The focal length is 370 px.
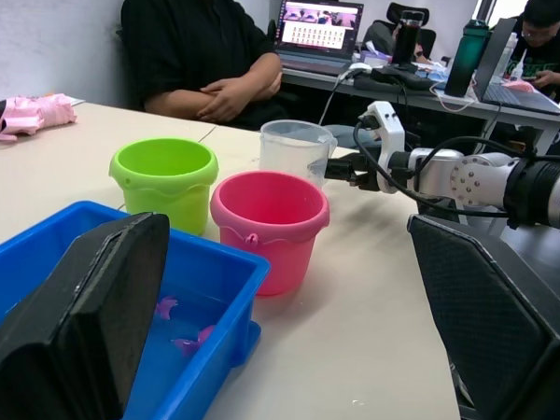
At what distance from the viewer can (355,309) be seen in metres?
0.363

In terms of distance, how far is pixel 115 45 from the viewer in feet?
3.103

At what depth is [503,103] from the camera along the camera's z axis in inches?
44.19

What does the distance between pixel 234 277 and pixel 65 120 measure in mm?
589

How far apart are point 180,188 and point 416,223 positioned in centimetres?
30.0

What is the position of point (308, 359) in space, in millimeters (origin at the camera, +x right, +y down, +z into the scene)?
(23, 125, 307)

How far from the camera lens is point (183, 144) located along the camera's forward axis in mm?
438

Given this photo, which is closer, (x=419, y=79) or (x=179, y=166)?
(x=179, y=166)

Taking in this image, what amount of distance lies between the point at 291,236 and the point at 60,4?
824 mm

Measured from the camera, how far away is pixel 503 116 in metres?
1.127

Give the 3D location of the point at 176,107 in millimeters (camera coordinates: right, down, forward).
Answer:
(-271, -267, 948)

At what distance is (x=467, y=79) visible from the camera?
114.9 cm

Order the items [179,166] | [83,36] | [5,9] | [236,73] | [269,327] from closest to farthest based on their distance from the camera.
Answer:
[269,327], [179,166], [5,9], [83,36], [236,73]

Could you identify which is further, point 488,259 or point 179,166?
point 179,166

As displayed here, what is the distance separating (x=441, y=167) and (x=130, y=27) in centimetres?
86.6

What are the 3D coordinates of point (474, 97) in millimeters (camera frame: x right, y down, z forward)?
(622, -360, 1162)

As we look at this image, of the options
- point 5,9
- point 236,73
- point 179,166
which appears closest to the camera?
point 179,166

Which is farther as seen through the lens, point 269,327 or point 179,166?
point 179,166

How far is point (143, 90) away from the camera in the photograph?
0.949 meters

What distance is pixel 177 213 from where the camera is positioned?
0.384 m

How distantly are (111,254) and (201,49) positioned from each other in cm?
102.8

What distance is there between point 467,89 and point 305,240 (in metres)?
1.110

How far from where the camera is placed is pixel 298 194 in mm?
382
